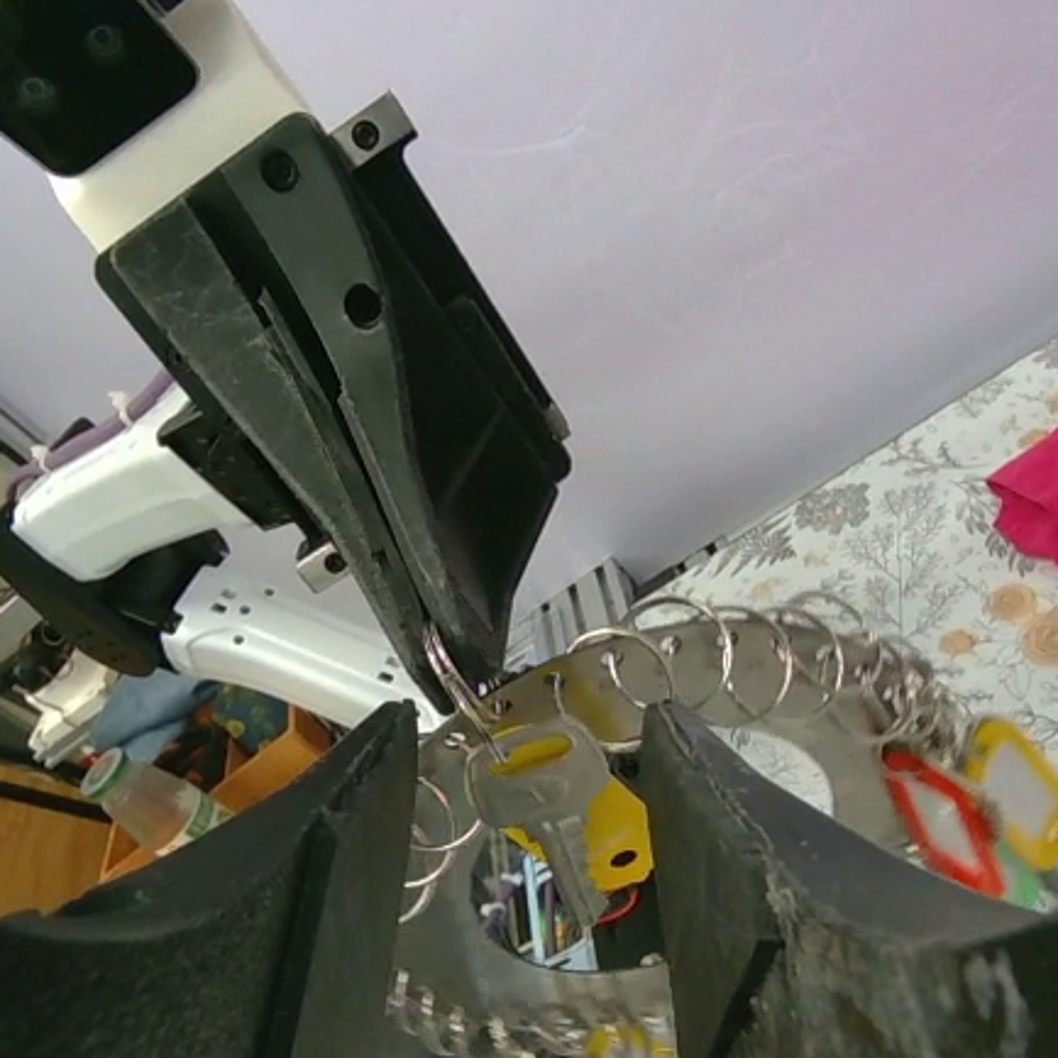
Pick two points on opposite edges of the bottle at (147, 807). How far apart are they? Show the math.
True size: about 5.7 cm
Edges: (130, 834), (169, 775)
Apparent size = sqrt((169 - 130)^2 + (834 - 775)^2) = 71 px
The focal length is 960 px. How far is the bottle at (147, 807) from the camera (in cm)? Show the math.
Distance from the camera = focal length * true size / apparent size = 960 * 5.7 / 71 = 77.1 cm
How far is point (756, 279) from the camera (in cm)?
72.5
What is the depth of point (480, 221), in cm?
68.3
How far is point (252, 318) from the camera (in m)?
0.20
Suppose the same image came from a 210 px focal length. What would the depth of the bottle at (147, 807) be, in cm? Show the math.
Distance from the camera = focal length * true size / apparent size = 210 * 5.7 / 71 = 16.9 cm
